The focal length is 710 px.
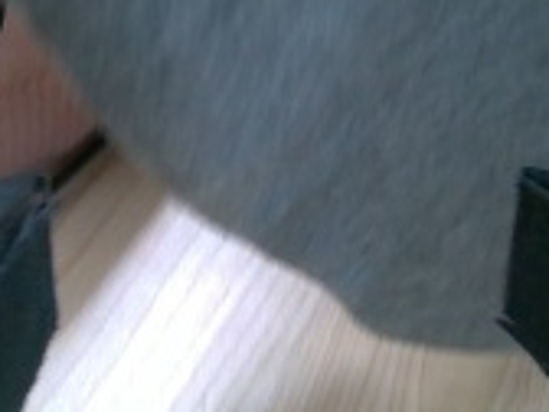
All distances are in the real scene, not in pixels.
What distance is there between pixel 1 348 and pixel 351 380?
148mm

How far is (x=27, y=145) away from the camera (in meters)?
0.213

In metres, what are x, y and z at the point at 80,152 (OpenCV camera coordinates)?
(-0.067, -0.018, 0.237)

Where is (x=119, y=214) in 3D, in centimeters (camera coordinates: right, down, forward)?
(-5.1, 0.3, 22.8)

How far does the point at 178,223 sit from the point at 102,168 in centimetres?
3.3

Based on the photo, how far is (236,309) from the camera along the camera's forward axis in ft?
0.715

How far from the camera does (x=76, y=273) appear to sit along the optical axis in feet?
0.701

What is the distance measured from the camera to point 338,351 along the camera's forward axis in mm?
217

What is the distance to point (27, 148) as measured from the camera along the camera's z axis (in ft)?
0.703

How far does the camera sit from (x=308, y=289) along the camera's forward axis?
227 mm

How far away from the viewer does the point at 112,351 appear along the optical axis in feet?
0.665

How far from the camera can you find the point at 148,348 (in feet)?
0.675

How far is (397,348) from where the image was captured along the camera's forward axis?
222mm

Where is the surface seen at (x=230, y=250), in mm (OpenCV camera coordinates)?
(-15, 14, 229)
